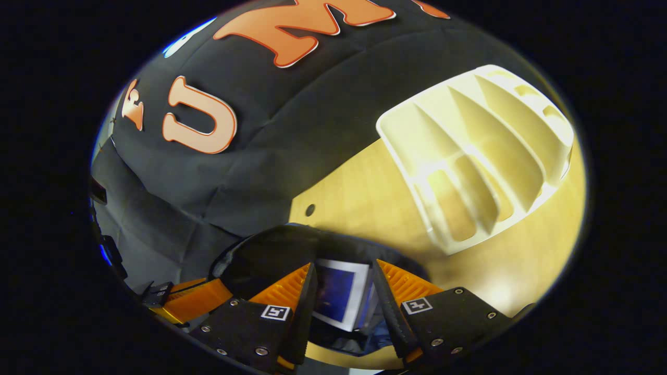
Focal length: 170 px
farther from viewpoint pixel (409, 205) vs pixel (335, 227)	pixel (335, 227)
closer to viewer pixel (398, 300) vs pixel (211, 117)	pixel (398, 300)
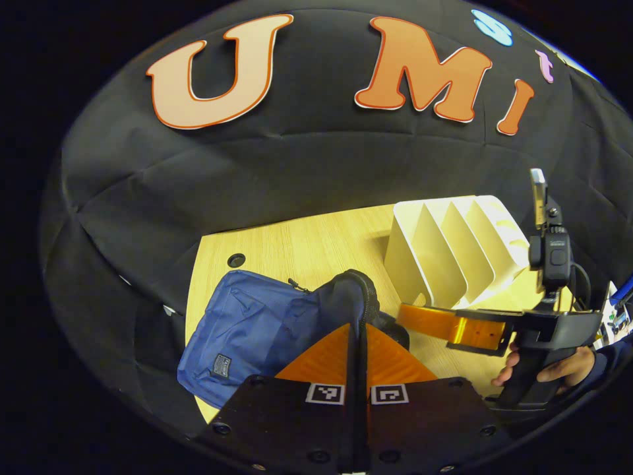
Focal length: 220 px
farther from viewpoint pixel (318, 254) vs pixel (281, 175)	pixel (318, 254)
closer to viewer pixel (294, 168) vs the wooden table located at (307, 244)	pixel (294, 168)
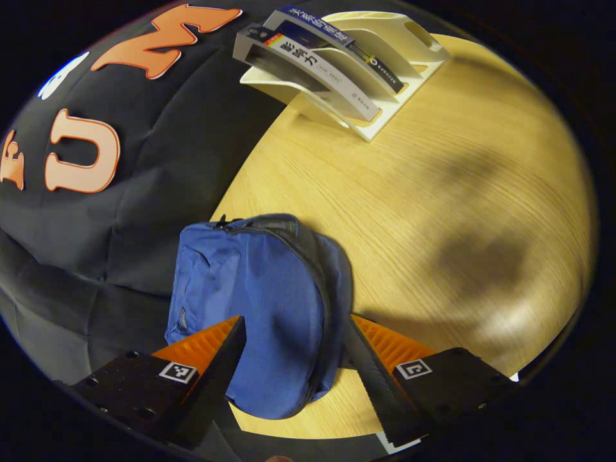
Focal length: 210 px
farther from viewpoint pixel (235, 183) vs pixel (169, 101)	pixel (235, 183)
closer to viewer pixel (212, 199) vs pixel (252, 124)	pixel (252, 124)
